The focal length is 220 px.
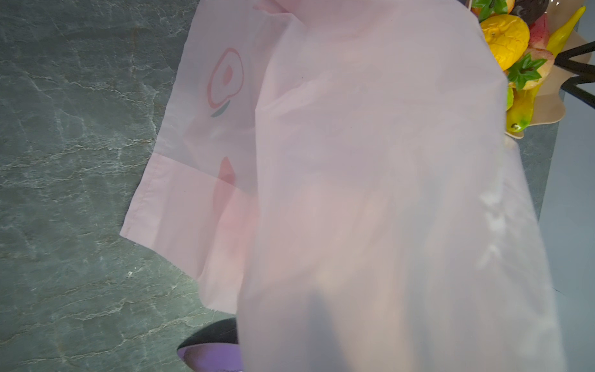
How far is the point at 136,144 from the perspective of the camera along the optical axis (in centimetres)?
21.6

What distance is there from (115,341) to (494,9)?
0.595 meters

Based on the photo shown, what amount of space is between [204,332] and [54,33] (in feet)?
1.019

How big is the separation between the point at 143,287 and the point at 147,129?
156mm

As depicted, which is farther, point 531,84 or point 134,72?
point 531,84

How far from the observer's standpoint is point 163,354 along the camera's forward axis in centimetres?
25.9

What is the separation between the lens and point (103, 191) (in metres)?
0.214

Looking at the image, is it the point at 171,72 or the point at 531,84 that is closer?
the point at 171,72

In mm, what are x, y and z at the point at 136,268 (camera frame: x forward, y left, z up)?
(235, 168, -81)

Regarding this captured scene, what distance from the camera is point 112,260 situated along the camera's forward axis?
22.6 cm

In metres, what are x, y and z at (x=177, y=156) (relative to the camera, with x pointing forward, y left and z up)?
(0.230, 0.125, 0.029)

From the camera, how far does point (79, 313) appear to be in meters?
0.225

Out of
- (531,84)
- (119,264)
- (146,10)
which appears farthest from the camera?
(531,84)

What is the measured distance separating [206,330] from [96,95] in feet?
0.853

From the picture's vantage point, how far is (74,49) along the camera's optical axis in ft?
0.622

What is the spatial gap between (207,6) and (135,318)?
0.312 m

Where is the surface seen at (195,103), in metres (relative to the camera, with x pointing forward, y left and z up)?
(0.226, 0.105, 0.079)

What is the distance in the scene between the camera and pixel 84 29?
0.622 feet

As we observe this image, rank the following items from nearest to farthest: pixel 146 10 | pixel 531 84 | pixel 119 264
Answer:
pixel 146 10
pixel 119 264
pixel 531 84

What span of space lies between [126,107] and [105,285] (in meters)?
0.168

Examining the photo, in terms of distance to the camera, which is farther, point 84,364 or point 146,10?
point 84,364

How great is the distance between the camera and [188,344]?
26.7 cm

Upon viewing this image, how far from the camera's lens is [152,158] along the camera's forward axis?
0.728 feet
